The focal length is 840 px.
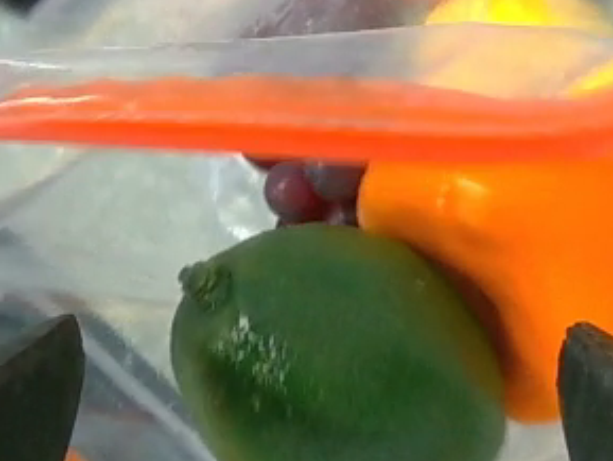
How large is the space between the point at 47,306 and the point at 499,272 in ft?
1.115

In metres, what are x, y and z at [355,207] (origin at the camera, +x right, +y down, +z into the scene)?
(0.016, -0.008, 0.271)

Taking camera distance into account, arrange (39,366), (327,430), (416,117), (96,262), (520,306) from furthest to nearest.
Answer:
(96,262), (520,306), (327,430), (39,366), (416,117)

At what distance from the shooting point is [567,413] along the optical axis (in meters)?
0.140

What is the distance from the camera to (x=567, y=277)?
18.1 centimetres

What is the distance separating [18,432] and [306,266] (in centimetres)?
6.7

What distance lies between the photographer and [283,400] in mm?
161

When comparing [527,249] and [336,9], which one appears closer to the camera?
[527,249]

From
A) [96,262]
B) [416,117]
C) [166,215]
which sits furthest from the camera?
[96,262]

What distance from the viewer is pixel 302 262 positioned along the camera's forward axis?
0.171 metres

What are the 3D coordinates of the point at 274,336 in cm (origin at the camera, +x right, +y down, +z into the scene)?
(-0.6, 2.1, 16.3)

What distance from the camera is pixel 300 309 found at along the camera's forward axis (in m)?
0.164

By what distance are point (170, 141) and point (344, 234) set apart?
9.3 cm

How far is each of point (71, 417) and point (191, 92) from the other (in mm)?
79

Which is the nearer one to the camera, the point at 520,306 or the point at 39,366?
the point at 39,366

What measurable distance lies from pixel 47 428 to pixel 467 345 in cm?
8.8

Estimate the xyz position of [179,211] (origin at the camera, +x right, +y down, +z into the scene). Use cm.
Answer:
(-6.1, -0.9, 40.6)

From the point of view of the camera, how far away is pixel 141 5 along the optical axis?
410 mm

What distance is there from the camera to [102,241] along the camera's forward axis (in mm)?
440

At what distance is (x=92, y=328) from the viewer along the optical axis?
0.450 meters

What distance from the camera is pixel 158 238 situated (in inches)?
16.38

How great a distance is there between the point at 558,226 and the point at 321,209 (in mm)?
109

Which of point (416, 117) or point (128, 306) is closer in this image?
point (416, 117)
